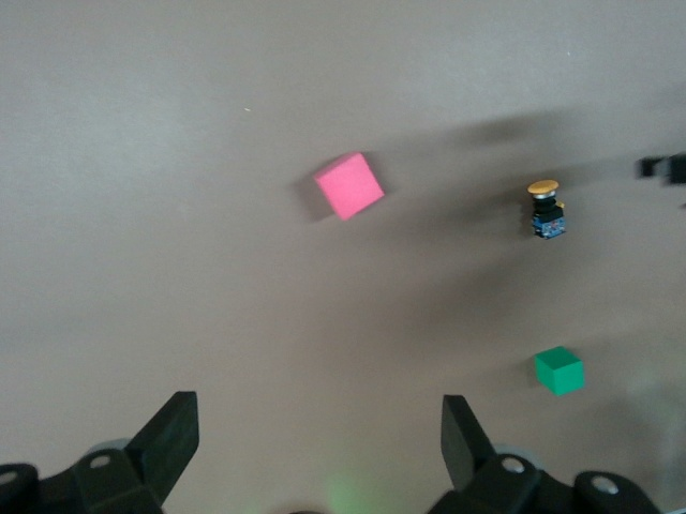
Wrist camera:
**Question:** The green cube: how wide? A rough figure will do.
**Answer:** About 7 centimetres.

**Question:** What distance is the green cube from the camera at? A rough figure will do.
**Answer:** About 64 centimetres.

